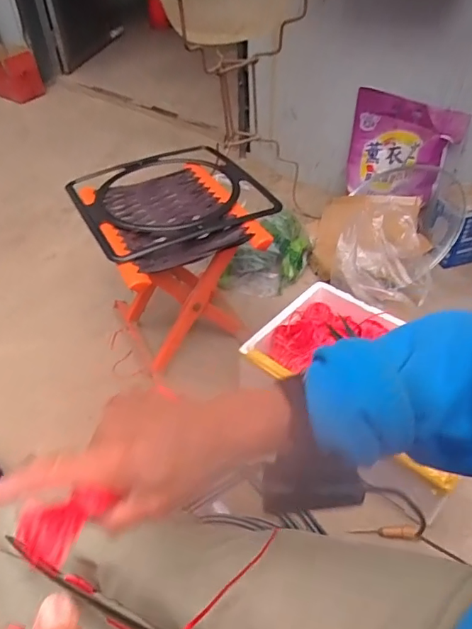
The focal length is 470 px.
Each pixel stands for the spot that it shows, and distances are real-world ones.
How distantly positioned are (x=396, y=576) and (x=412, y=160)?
3.394ft

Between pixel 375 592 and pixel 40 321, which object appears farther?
pixel 40 321

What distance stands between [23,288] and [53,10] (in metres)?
1.747

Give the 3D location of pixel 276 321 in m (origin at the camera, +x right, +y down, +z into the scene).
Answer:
(0.078, 0.015, 0.913)

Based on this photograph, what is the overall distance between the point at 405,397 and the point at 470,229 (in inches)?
37.96

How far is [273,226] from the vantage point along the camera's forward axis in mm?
1210

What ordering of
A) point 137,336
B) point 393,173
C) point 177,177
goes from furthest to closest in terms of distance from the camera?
point 393,173 > point 137,336 > point 177,177

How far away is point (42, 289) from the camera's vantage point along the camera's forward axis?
48.76 inches

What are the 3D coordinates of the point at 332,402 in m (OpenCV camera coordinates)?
(0.064, 0.059, 0.313)

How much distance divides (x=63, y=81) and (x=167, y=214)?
2.070 metres

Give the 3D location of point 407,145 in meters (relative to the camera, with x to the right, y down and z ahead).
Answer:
(0.439, -0.432, 1.190)

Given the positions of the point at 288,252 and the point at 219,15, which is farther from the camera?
the point at 288,252

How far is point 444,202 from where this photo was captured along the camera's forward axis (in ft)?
3.686

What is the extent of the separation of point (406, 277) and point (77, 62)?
2210 millimetres

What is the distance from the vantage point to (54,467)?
295 millimetres

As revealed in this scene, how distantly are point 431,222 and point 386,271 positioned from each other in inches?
9.92

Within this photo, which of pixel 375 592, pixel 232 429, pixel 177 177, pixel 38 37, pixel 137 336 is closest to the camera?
pixel 232 429

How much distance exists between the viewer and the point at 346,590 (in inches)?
14.57

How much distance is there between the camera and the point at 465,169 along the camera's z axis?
1.164m

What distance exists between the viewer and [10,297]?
1215mm

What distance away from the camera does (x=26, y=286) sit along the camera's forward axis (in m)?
1.245

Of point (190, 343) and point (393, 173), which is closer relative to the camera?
point (190, 343)

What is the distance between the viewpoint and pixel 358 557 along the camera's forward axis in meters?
0.404
